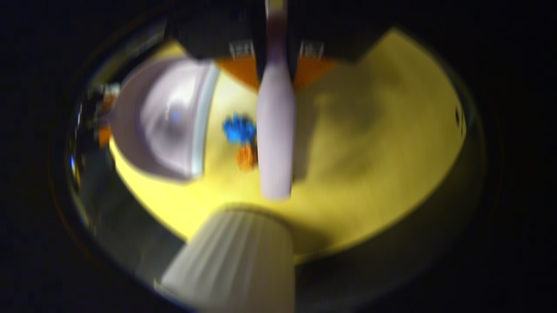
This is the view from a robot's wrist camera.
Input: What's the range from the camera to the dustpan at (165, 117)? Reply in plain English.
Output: 143 millimetres, roughly.
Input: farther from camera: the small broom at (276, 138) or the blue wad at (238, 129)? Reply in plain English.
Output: I'd go with the blue wad.
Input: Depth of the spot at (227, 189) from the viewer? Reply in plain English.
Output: 169 millimetres or so.
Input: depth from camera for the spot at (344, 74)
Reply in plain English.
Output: Depth: 120 millimetres.
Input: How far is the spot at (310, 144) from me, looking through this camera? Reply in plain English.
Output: Somewhere near 146 millimetres.
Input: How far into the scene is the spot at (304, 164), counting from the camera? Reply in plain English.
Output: About 153 millimetres.
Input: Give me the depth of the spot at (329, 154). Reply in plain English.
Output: Roughly 148 millimetres.
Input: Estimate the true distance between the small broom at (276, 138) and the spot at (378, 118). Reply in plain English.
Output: Around 127 millimetres, point to point.
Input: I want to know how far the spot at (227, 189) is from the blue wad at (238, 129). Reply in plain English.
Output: Best guess: 92 millimetres.
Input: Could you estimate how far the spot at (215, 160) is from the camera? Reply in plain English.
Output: 158 millimetres, roughly.
